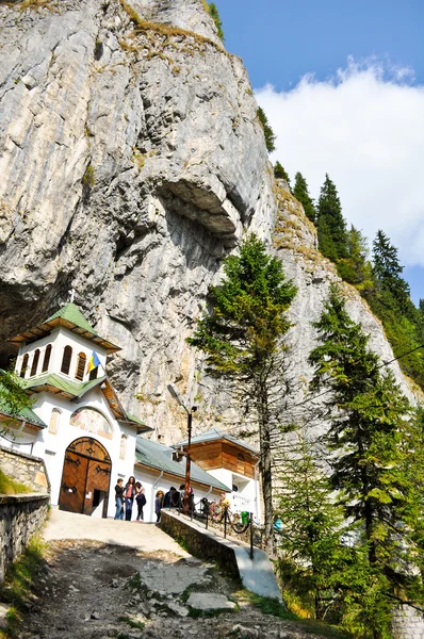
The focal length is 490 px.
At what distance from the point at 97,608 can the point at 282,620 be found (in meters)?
3.26

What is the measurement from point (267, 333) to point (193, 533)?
23.4 ft

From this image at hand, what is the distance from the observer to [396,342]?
5306 centimetres

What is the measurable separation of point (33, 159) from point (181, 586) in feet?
74.0

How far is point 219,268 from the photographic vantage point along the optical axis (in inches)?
1574

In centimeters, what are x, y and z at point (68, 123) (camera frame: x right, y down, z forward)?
(-828, -1135, 2855)

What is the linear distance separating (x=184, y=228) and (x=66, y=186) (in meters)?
11.6

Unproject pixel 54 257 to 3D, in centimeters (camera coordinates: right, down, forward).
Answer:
(-812, -322, 2553)

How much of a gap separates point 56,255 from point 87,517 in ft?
45.8

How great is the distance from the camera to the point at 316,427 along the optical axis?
40.5 metres

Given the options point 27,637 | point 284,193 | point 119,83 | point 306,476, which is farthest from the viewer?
point 284,193

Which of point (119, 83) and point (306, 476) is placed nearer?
point (306, 476)

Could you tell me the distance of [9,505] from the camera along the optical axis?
27.1 feet

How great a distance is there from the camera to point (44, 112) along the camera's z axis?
27.5m

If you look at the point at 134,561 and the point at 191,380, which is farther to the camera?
the point at 191,380

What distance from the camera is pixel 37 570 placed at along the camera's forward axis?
932 cm

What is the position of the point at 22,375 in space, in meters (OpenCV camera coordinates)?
(-9.34, 2.76, 24.42)

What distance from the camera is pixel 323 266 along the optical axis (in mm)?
49656

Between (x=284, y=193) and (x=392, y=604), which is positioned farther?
(x=284, y=193)

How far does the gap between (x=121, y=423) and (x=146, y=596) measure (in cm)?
1374

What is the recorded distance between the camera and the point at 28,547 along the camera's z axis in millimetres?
10086

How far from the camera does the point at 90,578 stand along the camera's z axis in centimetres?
1044

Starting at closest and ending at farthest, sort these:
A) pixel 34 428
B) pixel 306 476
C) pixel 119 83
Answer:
pixel 306 476 < pixel 34 428 < pixel 119 83
